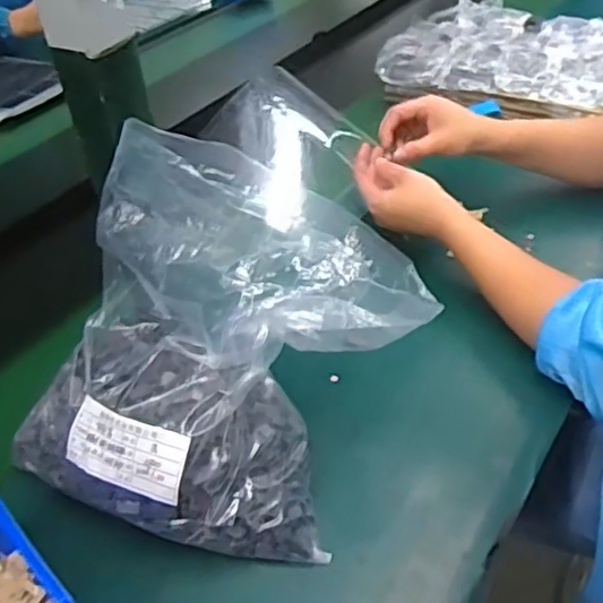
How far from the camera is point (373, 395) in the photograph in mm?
612

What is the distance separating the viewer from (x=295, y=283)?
0.450 metres

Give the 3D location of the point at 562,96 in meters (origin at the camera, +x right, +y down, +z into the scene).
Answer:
(0.365, -0.286, 0.928)

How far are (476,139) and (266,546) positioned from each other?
1.700 feet

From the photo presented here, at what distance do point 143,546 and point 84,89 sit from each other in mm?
341

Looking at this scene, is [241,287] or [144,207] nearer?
[241,287]

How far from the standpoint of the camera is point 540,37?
1.067m

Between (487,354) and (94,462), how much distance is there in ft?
1.235

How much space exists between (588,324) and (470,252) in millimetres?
159

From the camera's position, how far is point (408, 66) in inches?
40.72

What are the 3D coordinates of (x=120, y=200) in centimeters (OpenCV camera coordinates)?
(-13.5, -7.5, 51.4)

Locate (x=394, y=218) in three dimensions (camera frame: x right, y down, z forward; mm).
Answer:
(100, -88, 716)

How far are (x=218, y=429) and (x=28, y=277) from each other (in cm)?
57.2

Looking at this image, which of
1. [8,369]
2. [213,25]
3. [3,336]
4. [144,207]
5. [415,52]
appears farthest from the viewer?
[213,25]

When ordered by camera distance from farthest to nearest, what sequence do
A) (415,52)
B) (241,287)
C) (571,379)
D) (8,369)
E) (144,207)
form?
(415,52)
(8,369)
(571,379)
(144,207)
(241,287)

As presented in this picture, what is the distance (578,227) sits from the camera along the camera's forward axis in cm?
82.0

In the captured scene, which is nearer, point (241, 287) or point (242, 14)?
point (241, 287)

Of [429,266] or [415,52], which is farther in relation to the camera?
[415,52]

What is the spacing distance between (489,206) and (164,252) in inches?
20.27

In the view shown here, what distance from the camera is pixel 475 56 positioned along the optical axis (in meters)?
1.035

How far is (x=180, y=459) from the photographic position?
461mm

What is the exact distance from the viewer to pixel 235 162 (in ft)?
1.670

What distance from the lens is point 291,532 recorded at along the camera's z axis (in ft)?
1.595
